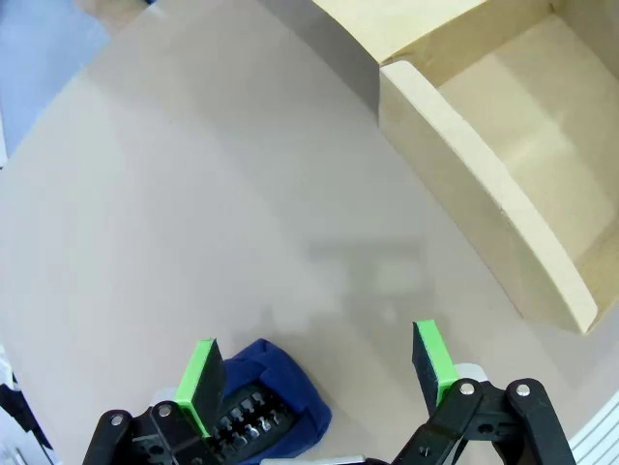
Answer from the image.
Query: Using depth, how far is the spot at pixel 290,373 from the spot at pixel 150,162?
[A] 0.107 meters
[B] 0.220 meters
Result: B
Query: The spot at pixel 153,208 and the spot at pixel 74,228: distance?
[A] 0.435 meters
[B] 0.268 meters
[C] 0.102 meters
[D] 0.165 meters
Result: C
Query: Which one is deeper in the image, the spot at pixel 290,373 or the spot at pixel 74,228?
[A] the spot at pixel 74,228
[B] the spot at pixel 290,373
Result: A
